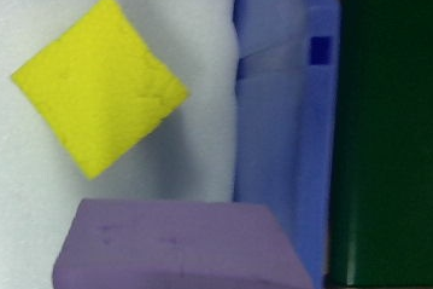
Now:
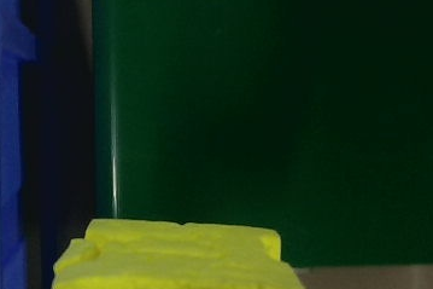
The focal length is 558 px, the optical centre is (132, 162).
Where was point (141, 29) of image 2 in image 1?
[398, 50]
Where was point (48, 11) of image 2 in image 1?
hidden
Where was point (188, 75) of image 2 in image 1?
out of view
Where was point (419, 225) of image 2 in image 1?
out of view
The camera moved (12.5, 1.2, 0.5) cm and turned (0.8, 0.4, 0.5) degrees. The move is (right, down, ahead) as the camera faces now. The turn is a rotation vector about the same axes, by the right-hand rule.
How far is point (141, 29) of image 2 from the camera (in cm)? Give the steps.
Same point in image 1: (398, 50)
Lens distortion: small
With the camera's turn undone = (398, 50) rotated by (-0.8, -0.4, -0.5) degrees = (392, 56)
Parallax in x = 392 - 141 = 251 px
Pixels from centre = 392 - 132 = 260 px
Depth = (focal length * move right - pixels from centre * move ahead) / parallax = (558 * 12.5 - 260 * 0.5) / 251 = (6975 - 130) / 251 = 6845 / 251 = 27.3 cm
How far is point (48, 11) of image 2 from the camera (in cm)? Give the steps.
Same point in image 1: hidden, so can't triangulate
Depth by eye ≈ 33.7 cm
